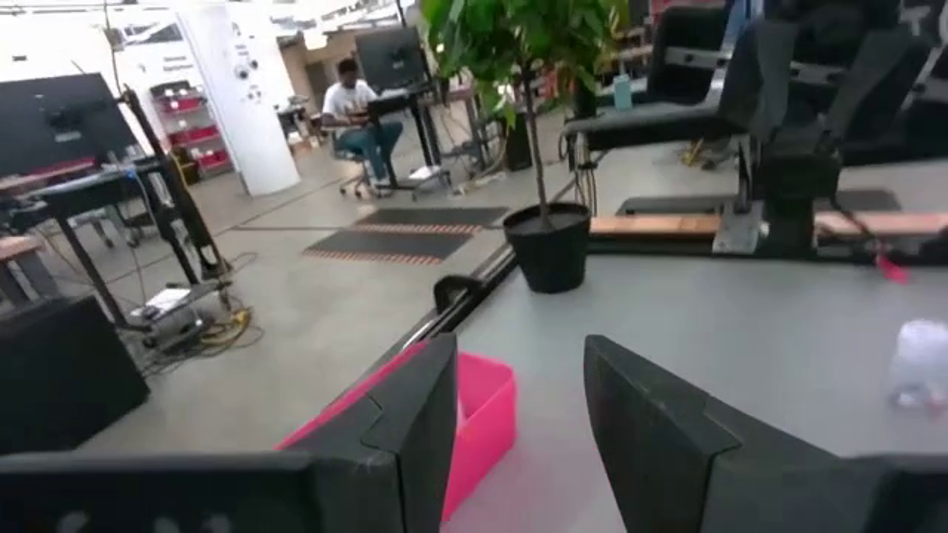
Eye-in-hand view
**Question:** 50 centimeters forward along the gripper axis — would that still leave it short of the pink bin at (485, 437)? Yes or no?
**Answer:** No.

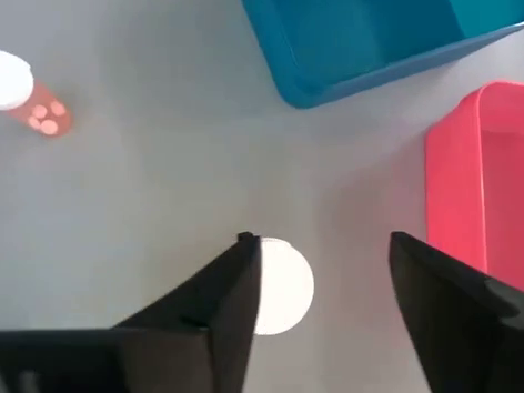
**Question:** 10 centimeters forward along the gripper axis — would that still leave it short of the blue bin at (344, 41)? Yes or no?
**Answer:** Yes.

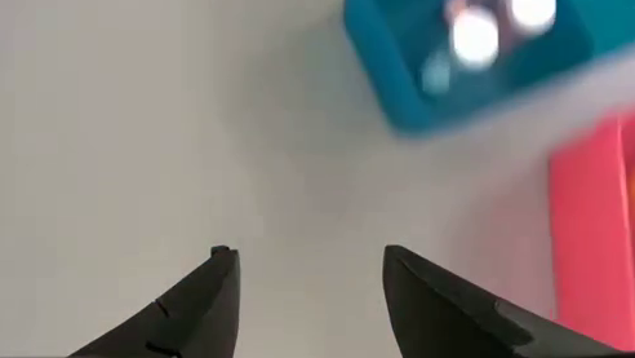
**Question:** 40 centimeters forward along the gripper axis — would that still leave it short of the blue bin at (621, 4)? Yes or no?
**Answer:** No.

